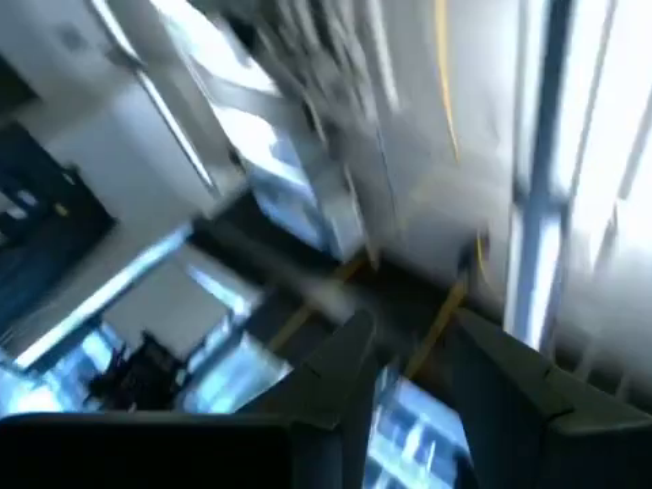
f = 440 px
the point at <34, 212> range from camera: 10.2 ft
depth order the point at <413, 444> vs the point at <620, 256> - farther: the point at <413, 444>
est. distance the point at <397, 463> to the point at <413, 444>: 0.6 ft
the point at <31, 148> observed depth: 10.2 ft
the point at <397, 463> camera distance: 10.7 ft
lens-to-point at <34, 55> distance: 10.2 ft
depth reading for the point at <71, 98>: 10.8 ft
